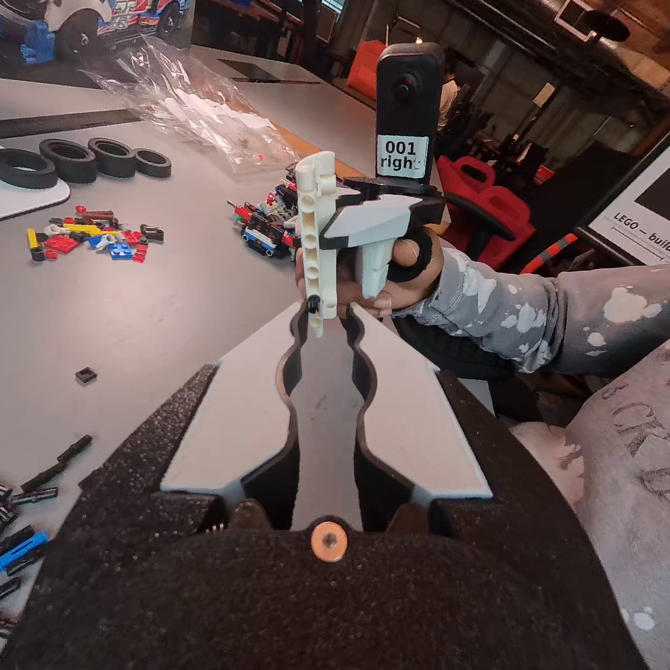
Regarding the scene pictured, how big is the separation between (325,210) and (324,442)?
16.5 centimetres

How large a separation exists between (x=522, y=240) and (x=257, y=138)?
874 millimetres

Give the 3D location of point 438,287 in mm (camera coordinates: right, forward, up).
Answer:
(102, 318, 48)

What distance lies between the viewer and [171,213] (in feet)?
1.134

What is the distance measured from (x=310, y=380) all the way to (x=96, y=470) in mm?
154

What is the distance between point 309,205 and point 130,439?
107mm

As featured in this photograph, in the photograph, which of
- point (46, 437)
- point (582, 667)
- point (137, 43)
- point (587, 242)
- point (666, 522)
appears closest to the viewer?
point (582, 667)

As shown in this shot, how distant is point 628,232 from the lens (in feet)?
1.943

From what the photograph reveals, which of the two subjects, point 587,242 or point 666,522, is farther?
point 587,242

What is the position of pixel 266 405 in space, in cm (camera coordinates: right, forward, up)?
(-1.8, 8.2, -1.8)

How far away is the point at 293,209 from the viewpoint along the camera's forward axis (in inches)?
16.24

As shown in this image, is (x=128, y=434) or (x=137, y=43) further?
(x=137, y=43)

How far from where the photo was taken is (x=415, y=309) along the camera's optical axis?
0.339 meters

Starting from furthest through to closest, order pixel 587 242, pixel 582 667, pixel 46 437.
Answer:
1. pixel 587 242
2. pixel 46 437
3. pixel 582 667

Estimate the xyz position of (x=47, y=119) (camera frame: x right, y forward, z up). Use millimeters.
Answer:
(-338, 364, 253)

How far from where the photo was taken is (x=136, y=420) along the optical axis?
18.9 centimetres

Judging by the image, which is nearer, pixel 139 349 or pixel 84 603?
pixel 84 603

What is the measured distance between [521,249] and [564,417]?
42.75 inches

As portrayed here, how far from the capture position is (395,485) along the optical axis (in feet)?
0.220

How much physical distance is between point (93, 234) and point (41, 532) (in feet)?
0.774

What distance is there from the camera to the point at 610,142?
5120 millimetres

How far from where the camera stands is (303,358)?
0.933ft

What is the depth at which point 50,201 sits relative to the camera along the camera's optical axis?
10.83 inches
